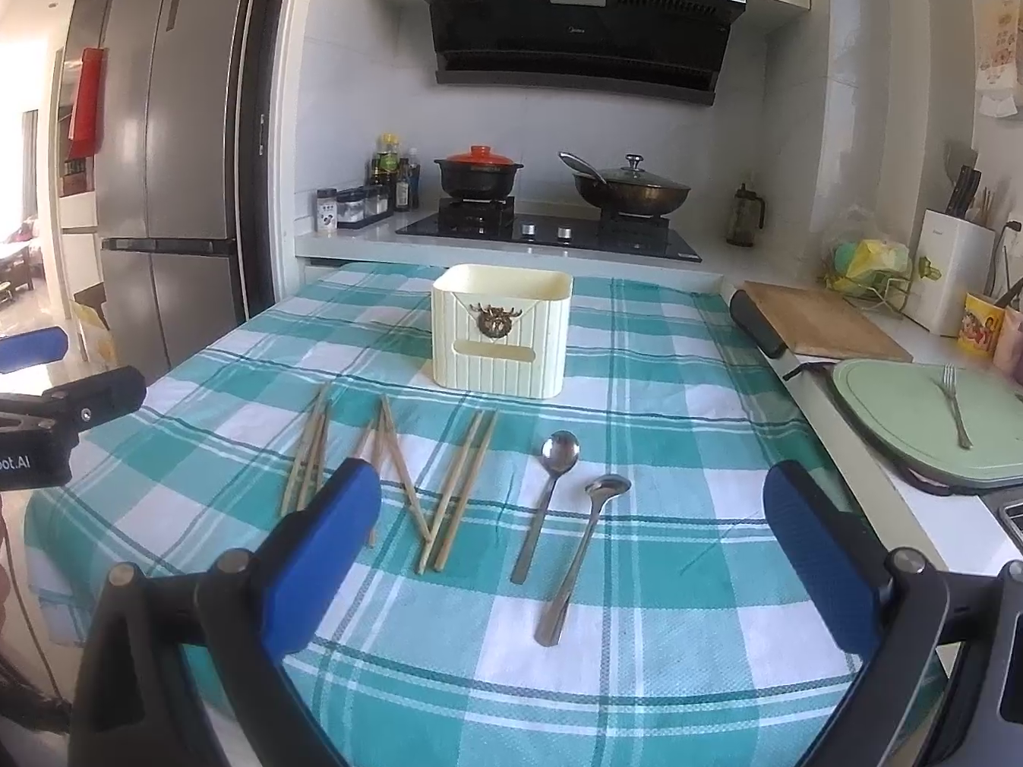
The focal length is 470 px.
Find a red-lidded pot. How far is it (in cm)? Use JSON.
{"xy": [478, 175], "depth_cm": 118.0}
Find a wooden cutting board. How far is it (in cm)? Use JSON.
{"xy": [815, 323], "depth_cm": 66.5}
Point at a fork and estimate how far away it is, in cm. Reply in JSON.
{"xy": [950, 371], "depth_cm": 49.0}
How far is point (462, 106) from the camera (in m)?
1.42
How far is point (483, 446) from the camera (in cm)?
44.8
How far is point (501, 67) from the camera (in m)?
1.29
